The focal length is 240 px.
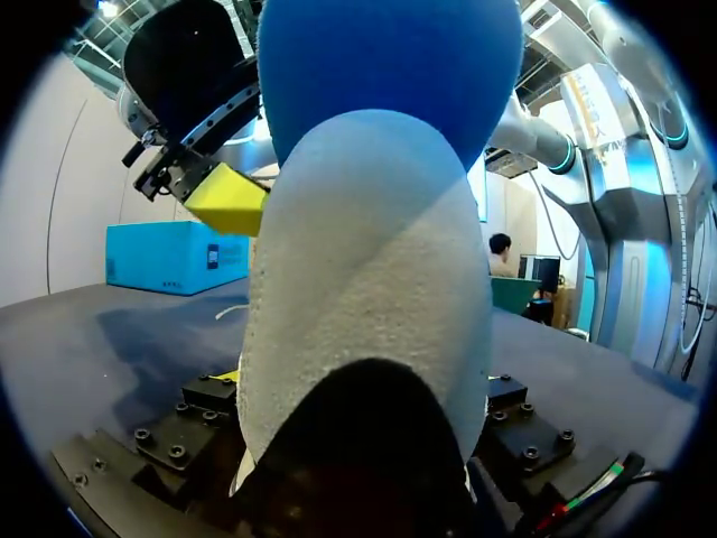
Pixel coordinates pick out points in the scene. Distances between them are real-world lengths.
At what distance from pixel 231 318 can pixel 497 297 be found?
3.052ft

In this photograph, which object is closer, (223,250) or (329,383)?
(329,383)

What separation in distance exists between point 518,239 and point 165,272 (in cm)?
297.3

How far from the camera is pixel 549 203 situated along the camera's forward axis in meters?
2.302

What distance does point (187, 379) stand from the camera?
0.418 ft

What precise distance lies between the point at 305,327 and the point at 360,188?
3.7 centimetres

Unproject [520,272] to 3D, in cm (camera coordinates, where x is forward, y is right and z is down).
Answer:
(220.1, 183.8, -1.6)

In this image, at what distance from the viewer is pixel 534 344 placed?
0.237m

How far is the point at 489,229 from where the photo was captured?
2.094m

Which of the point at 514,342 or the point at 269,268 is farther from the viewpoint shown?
the point at 514,342

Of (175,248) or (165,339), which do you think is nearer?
(165,339)

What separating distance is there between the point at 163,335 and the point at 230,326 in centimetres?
8.8

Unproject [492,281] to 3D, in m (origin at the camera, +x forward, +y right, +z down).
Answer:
(0.790, 0.513, 0.028)

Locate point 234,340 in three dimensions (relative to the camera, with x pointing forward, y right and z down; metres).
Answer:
(0.216, -0.126, 0.068)

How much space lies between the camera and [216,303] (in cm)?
34.9

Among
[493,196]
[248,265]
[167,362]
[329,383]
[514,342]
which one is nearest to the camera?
[329,383]

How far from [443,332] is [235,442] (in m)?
0.079

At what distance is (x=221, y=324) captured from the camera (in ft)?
0.830

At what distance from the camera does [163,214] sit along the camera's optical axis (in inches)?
66.82

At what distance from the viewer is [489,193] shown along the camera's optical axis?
2.077 metres

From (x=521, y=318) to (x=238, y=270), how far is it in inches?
27.99

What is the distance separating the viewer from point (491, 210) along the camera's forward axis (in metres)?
2.095

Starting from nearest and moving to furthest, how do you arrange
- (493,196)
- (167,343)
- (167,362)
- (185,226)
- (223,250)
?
(167,362), (167,343), (185,226), (223,250), (493,196)
